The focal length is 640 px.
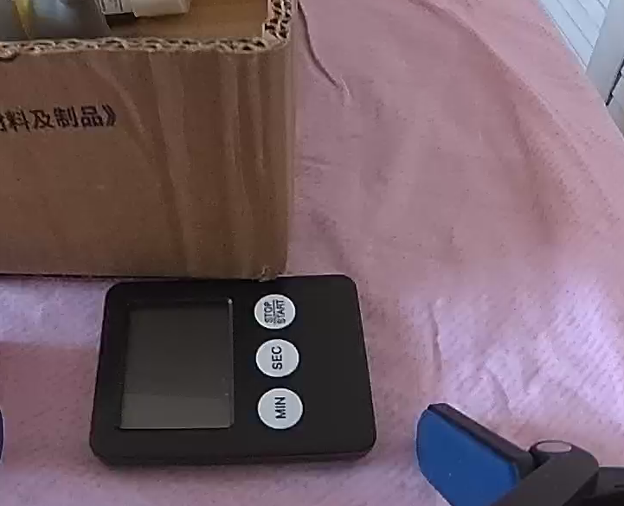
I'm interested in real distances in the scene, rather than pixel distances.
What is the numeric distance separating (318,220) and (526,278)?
0.068 meters

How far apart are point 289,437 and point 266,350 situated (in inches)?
0.95

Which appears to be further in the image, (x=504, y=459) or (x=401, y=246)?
(x=401, y=246)

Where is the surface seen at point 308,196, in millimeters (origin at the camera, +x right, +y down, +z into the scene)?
(-1, -18, 208)

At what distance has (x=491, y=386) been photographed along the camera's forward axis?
16.7 cm

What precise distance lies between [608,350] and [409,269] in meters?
0.065

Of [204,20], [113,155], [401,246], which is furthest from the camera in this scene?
[204,20]

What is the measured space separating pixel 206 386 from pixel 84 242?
0.160 feet

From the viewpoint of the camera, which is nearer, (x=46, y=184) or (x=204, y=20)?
(x=46, y=184)

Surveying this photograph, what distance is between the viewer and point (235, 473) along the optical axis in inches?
5.83

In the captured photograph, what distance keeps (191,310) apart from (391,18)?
0.596 ft

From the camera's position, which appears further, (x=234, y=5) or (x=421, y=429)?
(x=234, y=5)

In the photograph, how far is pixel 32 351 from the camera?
16.5cm

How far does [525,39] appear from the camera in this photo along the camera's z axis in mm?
282

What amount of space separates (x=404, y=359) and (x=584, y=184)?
0.100m

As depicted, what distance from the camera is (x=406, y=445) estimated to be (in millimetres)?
156

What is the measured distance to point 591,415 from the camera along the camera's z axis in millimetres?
161

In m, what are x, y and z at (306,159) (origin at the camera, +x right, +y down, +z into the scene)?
(-0.001, -0.032, 0.220)

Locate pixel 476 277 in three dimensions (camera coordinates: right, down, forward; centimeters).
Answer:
(5.0, 0.7, 19.0)

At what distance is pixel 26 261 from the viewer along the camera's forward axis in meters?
0.167

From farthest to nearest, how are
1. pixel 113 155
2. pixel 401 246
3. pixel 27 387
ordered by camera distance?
pixel 401 246, pixel 27 387, pixel 113 155

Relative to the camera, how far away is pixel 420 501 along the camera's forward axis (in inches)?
5.77

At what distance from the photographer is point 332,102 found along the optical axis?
0.241m
